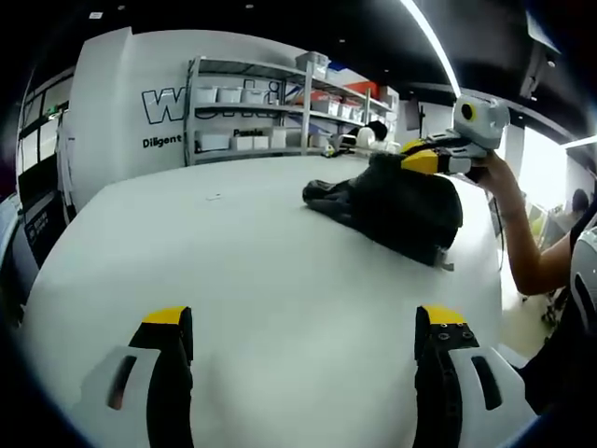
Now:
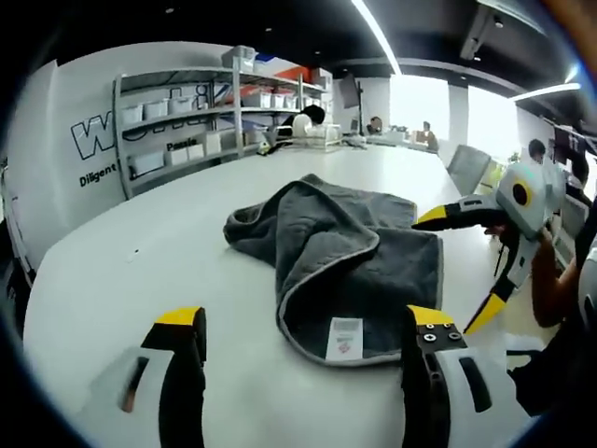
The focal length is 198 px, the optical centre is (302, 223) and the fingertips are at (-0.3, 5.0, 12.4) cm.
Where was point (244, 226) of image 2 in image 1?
[321, 190]
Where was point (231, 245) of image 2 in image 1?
[306, 203]
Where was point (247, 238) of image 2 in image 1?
[321, 199]
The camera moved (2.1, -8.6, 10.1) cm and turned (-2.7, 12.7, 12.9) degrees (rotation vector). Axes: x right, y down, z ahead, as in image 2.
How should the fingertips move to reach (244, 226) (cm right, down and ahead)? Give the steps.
In image 1: (321, 190)
Lens distortion: small
With the camera's turn undone = (321, 190) rotated by (2.7, -12.7, -12.9) degrees = (268, 182)
Shift in y = 182 - 226 = -44 px
Pixels from centre = 182 - 223 = -41 px
Depth = (focal length · move down - pixels from centre · move ahead) / shift = (198 · (-8.6) - (-41) · 10.1) / (-44) = (-1702.8 - (-414.1)) / (-44) = -1288.7 / (-44) = 29.3 cm
Right of the camera ≈ -8.8 cm
Down from the camera ≈ 0.5 cm
Offset = (right, down, depth) - fingertips = (-8.8, 0.5, 29.3) - (-0.3, 5.0, 12.4) = (-8.5, -4.5, 16.9) cm
If I closed now, would that point be between the fingertips? no
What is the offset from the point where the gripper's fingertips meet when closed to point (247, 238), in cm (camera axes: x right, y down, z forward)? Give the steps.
In image 1: (321, 199)
Lens distortion: small
With the camera's turn undone = (321, 199) rotated by (2.7, -12.7, -12.9) degrees = (270, 191)
Shift in y = 191 - 238 = -47 px
Pixels from centre = 191 - 223 = -32 px
Depth = (focal length · move down - pixels from centre · move ahead) / shift = (198 · (-8.6) - (-32) · 10.1) / (-47) = (-1702.8 - (-323.2)) / (-47) = -1379.6 / (-47) = 29.4 cm
Right of the camera ≈ -8.4 cm
Down from the camera ≈ 2.3 cm
Offset = (right, down, depth) - fingertips = (-8.4, 2.3, 29.4) - (-0.3, 5.0, 12.4) = (-8.1, -2.7, 17.0) cm
If I closed now, would that point be between the fingertips? no
